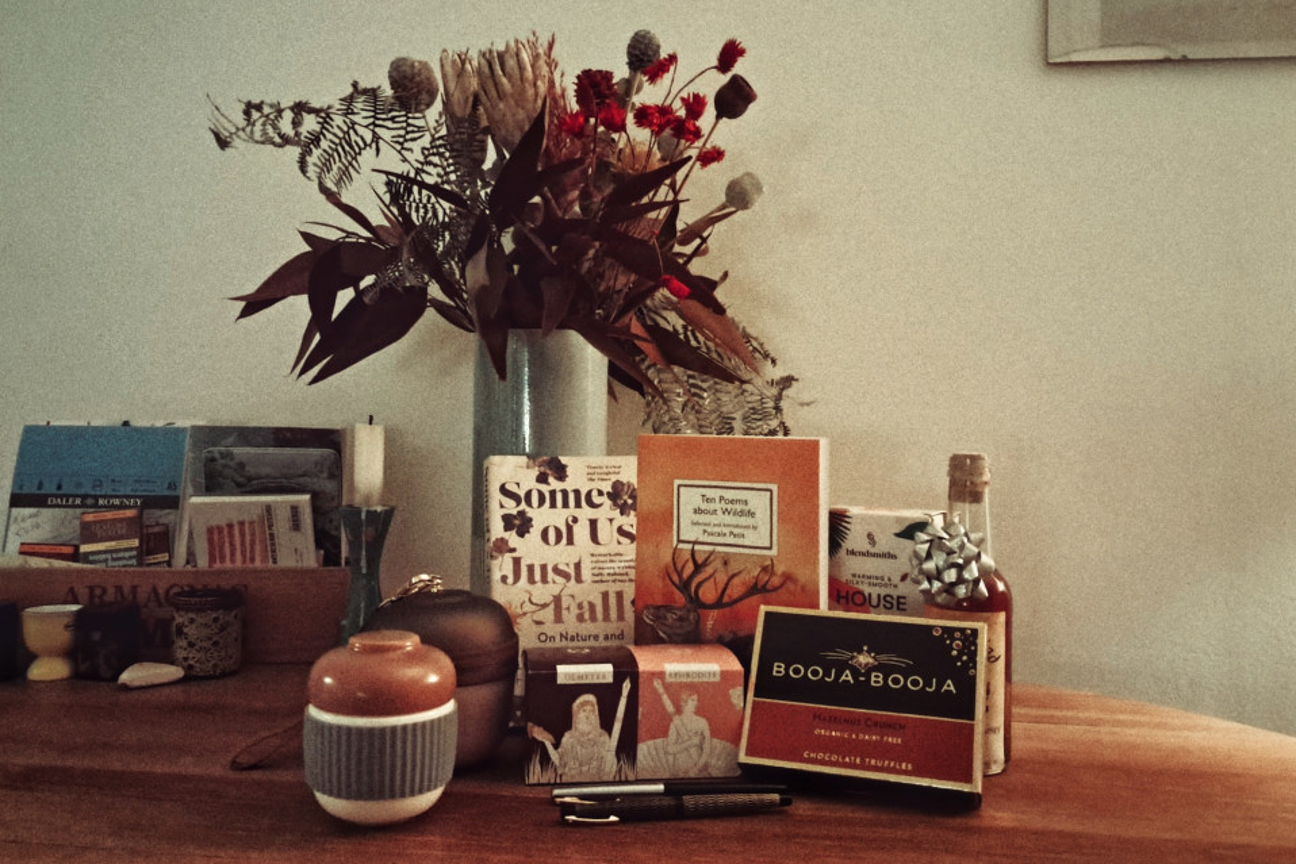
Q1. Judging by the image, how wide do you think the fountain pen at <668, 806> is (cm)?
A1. The fountain pen at <668, 806>: about 1.2 cm.

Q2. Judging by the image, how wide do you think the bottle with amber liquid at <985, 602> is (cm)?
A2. The bottle with amber liquid at <985, 602>: about 5.4 cm.

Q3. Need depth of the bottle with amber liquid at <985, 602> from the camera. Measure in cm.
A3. I'd estimate 61.0 cm.

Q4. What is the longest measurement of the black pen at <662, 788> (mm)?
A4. Approximately 139 mm.

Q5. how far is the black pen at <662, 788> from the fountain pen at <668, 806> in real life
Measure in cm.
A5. roughly 2.5 cm

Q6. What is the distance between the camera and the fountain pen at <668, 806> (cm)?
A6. It's 53.5 cm away.

